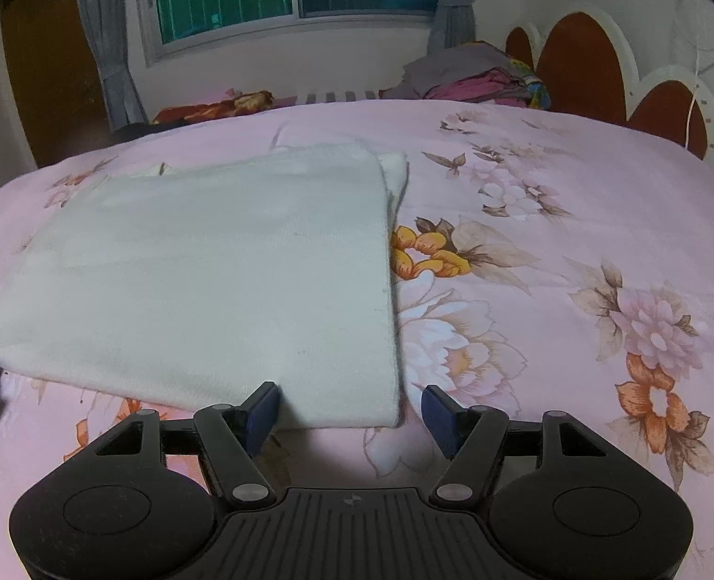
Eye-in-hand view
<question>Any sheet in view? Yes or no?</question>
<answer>Yes.</answer>
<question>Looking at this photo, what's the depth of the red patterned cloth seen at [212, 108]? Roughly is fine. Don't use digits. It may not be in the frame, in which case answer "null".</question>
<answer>One hundred twenty-five centimetres.</answer>
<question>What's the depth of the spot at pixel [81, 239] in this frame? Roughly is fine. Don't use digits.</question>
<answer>Twenty-five centimetres.</answer>
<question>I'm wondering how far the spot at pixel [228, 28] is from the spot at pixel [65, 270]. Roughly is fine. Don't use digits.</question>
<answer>One hundred eighty-three centimetres.</answer>
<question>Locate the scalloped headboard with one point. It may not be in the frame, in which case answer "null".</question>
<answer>[585, 65]</answer>
